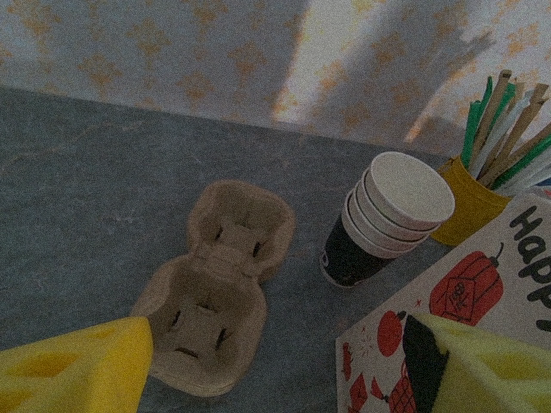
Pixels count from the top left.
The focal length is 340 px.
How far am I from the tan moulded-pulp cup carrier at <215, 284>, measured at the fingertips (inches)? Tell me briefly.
9.0in from the fingertips.
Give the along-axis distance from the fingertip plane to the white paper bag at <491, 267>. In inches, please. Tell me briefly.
Approximately 3.5in.
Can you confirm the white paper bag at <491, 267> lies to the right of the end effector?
yes
